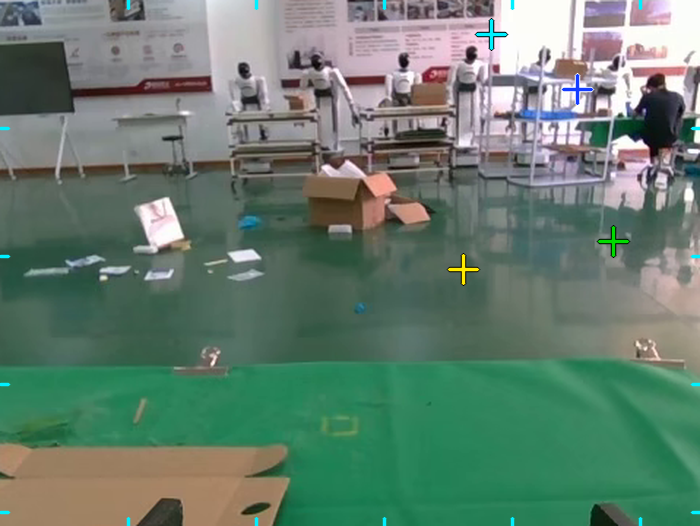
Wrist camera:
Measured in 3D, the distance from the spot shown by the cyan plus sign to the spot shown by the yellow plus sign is 4.54 metres.
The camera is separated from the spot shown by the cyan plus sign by 7.16 metres.
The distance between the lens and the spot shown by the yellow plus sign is 3.83 metres.
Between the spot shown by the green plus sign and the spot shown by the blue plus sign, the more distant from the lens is the spot shown by the blue plus sign.
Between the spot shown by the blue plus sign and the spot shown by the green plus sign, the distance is 2.94 metres.
